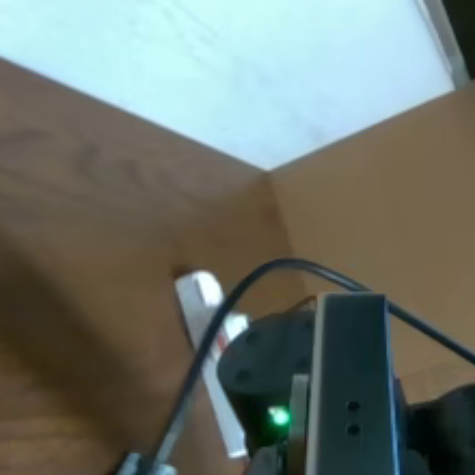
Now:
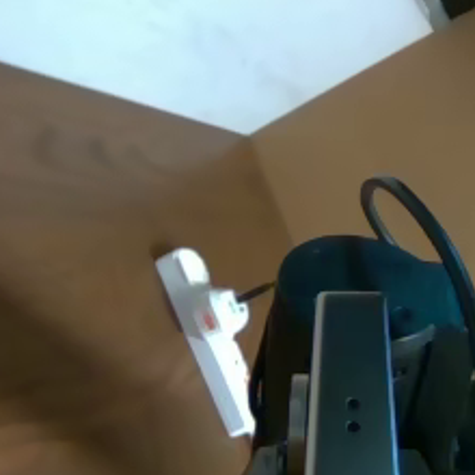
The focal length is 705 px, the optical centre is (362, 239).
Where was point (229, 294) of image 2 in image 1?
[243, 319]
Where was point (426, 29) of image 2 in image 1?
[448, 86]
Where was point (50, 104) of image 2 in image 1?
[95, 124]
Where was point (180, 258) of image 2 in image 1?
[198, 280]
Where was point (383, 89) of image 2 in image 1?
[403, 139]
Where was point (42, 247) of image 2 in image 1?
[76, 255]
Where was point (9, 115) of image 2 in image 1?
[58, 130]
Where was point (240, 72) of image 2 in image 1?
[271, 111]
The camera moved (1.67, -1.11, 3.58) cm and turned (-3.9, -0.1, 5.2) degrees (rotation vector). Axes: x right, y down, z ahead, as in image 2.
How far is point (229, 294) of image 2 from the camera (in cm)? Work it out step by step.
Match in image 1: (243, 319)
Lens distortion: small
Without the rotation = (243, 319) rotated by (3.9, 0.1, -5.2) degrees = (250, 281)
Disparity in x = 250 − 229 = 21 px
Pixels from centre = 250 − 362 = -112 px
Depth = (focal length × move right − pixels from centre × move ahead) ÷ disparity = (705 × 1.67 − (-112) × 3.58) ÷ 21 = (1177.35 − (-400.96)) ÷ 21 = 1578.31 ÷ 21 = 75.2 cm
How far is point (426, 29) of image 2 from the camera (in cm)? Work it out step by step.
Match in image 1: (448, 86)
Lens distortion: small
Without the rotation = (448, 86) rotated by (3.9, 0.1, -5.2) degrees = (434, 28)
Disparity in x = 434 − 426 = 8 px, too small to triangulate
Depth ≈ 107.7 cm
